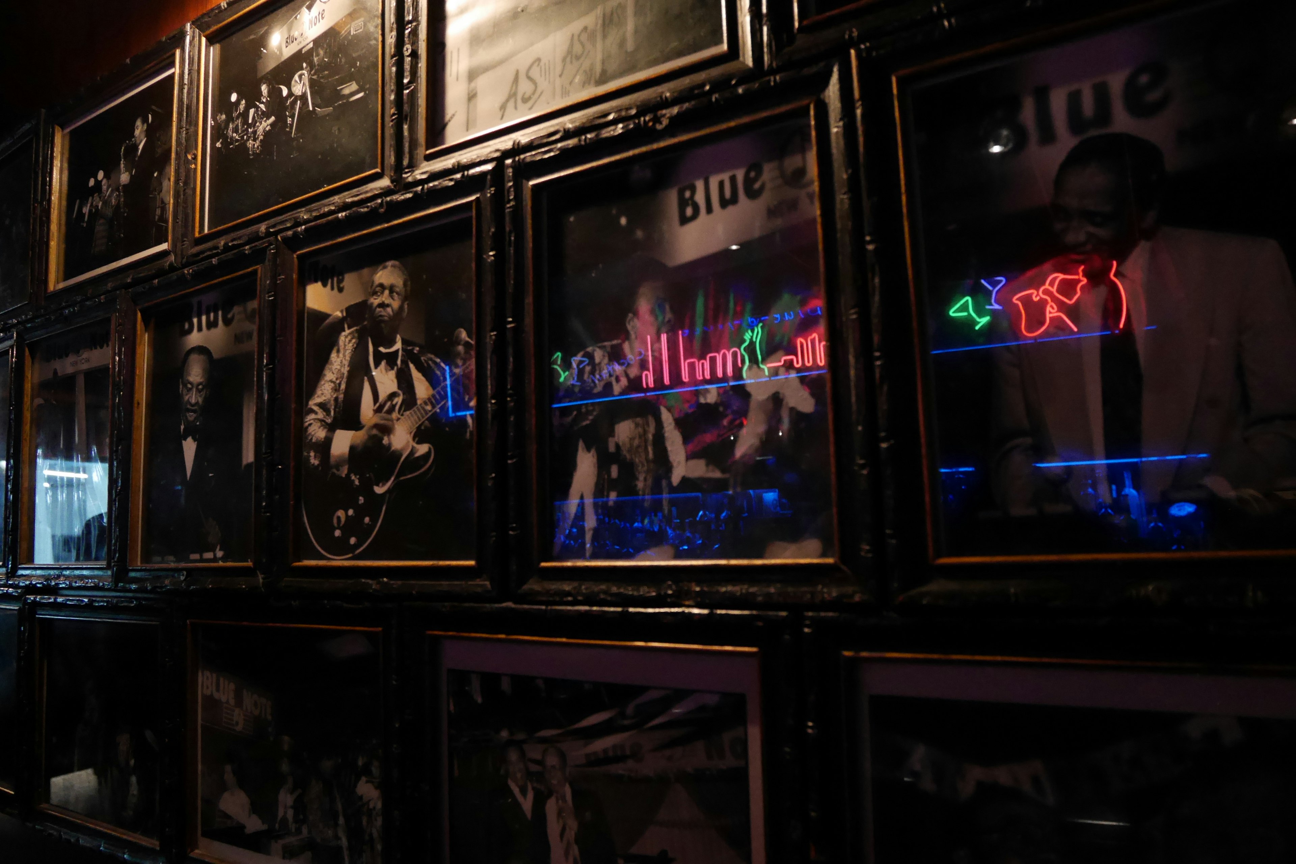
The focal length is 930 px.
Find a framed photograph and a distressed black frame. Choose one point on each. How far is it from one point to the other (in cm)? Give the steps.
Framed photograph: at (686, 354), depth ≈ 113.5 cm
Distressed black frame: at (842, 374), depth ≈ 102.7 cm
Offset in the image plane ≈ 17.2 cm
Depth offset = 113.5 − 102.7 = 10.8 cm
Total distance = √(offset in the image plane² + depth offset²) = √(17.2² + 10.8²) = 20.3 cm
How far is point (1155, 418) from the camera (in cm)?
90.4
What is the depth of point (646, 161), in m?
1.171
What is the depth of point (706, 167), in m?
1.136
